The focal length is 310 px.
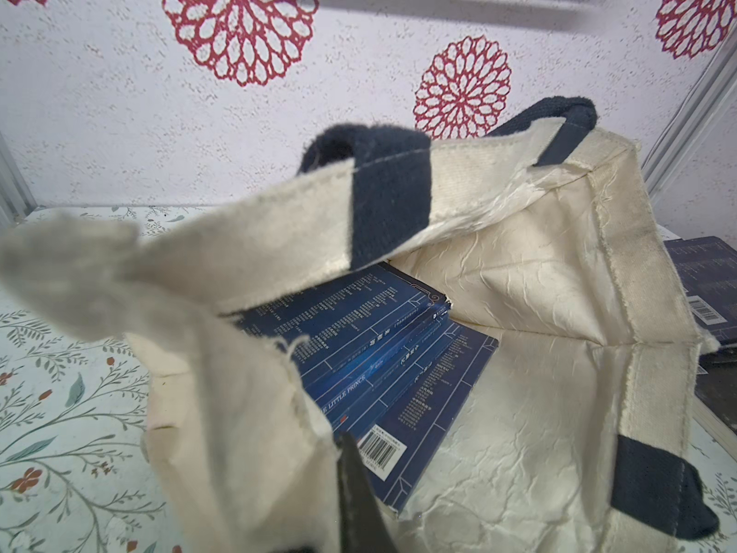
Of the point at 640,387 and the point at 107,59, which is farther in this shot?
the point at 107,59

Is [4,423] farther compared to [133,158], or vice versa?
[133,158]

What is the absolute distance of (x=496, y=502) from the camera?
217 mm

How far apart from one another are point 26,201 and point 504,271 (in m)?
0.707

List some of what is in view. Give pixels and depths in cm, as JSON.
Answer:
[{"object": "cream canvas bag", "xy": [517, 432], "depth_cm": 25.6}]

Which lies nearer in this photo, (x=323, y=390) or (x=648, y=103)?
(x=323, y=390)

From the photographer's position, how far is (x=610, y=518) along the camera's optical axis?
195 millimetres

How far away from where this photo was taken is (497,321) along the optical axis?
1.022ft

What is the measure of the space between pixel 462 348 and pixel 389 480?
0.435ft

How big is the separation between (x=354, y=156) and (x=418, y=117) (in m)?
0.523

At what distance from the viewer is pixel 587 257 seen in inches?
9.77

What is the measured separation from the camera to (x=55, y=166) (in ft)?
1.469

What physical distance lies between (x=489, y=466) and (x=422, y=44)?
514 millimetres

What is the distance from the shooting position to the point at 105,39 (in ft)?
1.252

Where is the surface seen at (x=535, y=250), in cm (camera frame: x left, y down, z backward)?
(-13.6, -2.1, -27.1)

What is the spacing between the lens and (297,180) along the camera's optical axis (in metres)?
0.066

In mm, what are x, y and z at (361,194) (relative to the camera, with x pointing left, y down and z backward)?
(2, -20, -79)

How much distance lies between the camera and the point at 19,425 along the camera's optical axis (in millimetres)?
222
